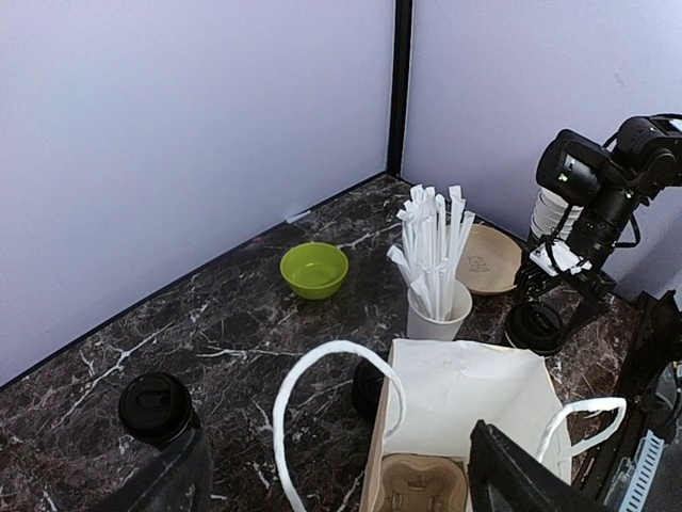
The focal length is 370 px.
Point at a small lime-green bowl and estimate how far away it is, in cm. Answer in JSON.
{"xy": [313, 267], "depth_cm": 64.8}
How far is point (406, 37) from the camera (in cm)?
76.6
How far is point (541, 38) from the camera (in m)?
0.546
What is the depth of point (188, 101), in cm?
53.0
